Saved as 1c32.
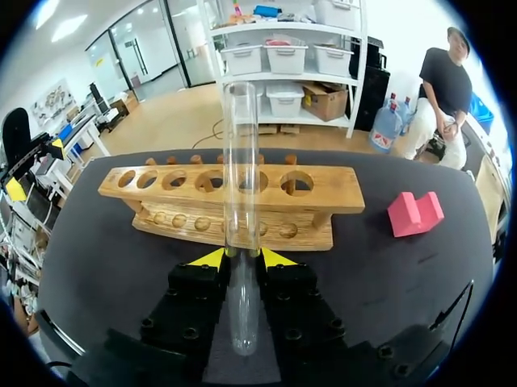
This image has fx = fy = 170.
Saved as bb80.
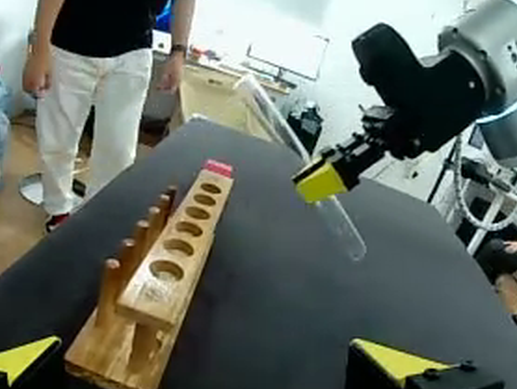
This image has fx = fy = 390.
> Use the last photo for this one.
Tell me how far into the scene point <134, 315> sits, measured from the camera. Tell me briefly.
Measured from the camera, point <134, 315> is 20.6cm away.
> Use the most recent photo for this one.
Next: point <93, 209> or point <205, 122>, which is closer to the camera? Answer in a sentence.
When point <93, 209> and point <205, 122> are compared by distance to the camera, the closer is point <93, 209>.
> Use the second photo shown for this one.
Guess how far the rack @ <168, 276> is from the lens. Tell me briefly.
In camera coordinates, the rack @ <168, 276> has a depth of 24.6cm.
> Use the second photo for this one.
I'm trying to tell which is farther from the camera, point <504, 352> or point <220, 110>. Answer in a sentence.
Out of point <504, 352> and point <220, 110>, the one further from the camera is point <220, 110>.
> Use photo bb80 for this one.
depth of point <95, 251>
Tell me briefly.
Along the camera's viewing axis, point <95, 251> is 36.5cm out.
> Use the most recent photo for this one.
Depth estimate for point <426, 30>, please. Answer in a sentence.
The distance from the camera to point <426, 30> comes out to 260.4cm.
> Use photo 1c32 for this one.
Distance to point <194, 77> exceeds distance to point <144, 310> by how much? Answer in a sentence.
Taking point <144, 310> as the reference, point <194, 77> is farther away by 264.9cm.
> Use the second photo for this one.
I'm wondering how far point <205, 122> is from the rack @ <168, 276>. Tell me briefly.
The straight-line distance between the rack @ <168, 276> and point <205, 122> is 77.3cm.
